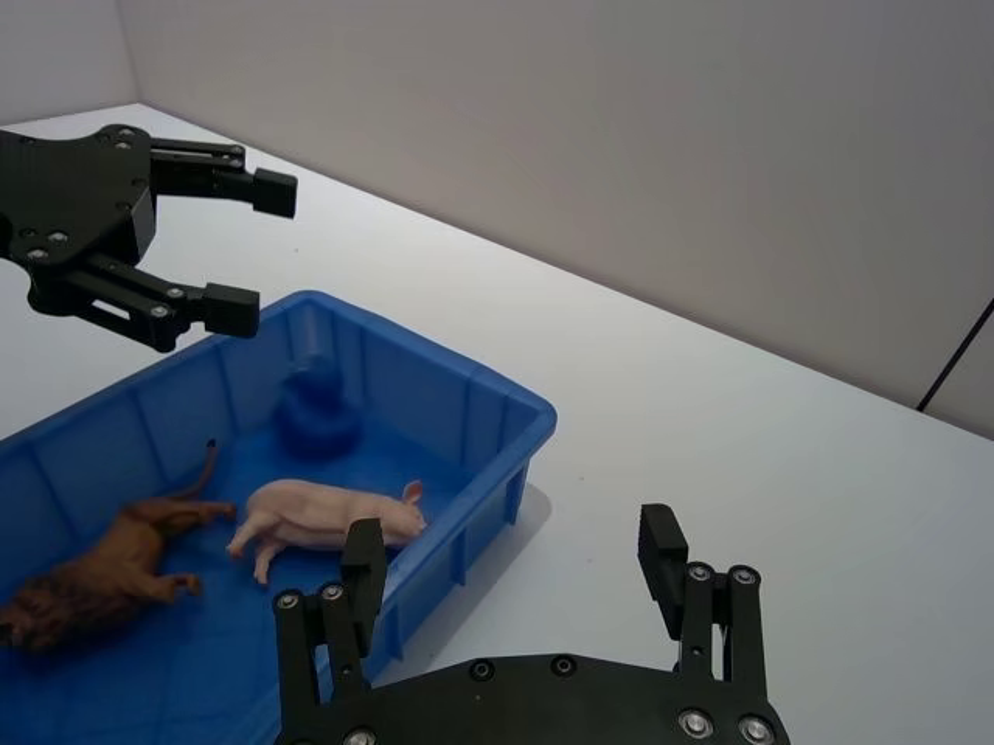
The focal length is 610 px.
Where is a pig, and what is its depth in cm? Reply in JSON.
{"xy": [288, 512], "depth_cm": 28.5}
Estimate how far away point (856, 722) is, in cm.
26.9
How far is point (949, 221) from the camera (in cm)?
40.4
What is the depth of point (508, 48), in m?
0.502
